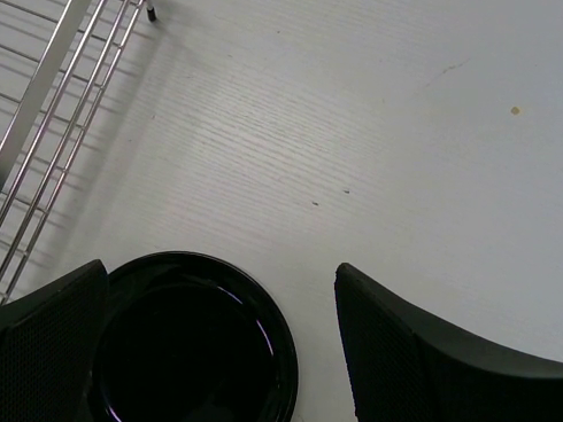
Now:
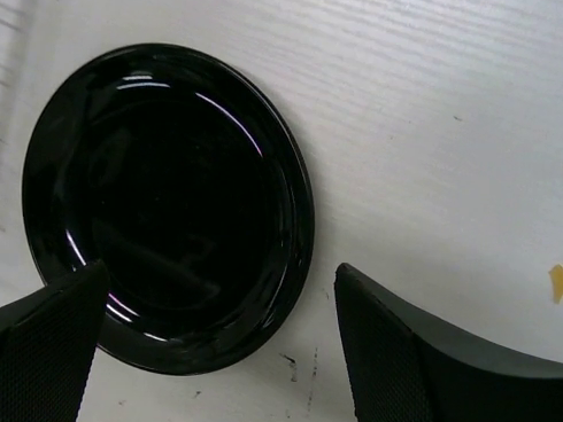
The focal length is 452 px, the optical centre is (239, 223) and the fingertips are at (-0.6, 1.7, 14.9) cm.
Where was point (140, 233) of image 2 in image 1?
[164, 383]
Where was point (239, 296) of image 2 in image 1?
out of view
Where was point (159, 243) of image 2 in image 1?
[180, 389]
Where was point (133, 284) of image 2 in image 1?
out of view
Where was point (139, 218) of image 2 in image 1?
[163, 372]
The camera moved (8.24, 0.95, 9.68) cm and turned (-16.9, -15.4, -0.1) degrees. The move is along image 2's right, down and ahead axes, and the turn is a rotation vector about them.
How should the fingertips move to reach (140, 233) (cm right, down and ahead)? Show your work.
Same point in image 1: (164, 383)
Lens distortion: small
Without the rotation = (164, 383) rotated by (16.9, 15.4, 0.1) degrees = (288, 242)
Disparity in x = 288 − 140 = 148 px
Pixels from centre = 288 − 239 = 49 px
Depth = (focal length × move right − pixels from centre × move ahead) / disparity = (452 × 8.24 − 49 × 9.68) / 148 = (3724.48 − 474.32) / 148 = 3250.16 / 148 = 22.0 cm
Right of the camera = (x − centre x) × depth / focal length = (140 − 239) × 22.0 / 452 = -4.8 cm
Down from the camera = (y − centre y) × depth / focal length = (233 − 223) × 22.0 / 452 = 0.5 cm
From the fingertips = (right, down, depth) − fingertips = (-4.8, 0.5, 22.0) − (-0.6, 1.7, 14.9) = (-4.2, -1.2, 7.1) cm
Between the fingers? no
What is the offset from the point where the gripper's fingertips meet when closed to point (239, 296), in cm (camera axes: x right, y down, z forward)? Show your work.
Same point in image 1: out of view, so can't triangulate
Depth ≈ 19.8 cm
Right of the camera = (x − centre x) × depth / focal length = (239 − 239) × 19.8 / 452 = 0.0 cm
Down from the camera = (y − centre y) × depth / focal length = (296 − 223) × 19.8 / 452 = 3.2 cm
From the fingertips = (right, down, depth) − fingertips = (0.0, 3.2, 19.8) − (-0.6, 1.7, 14.9) = (0.6, 1.5, 4.9) cm
Between the fingers? no
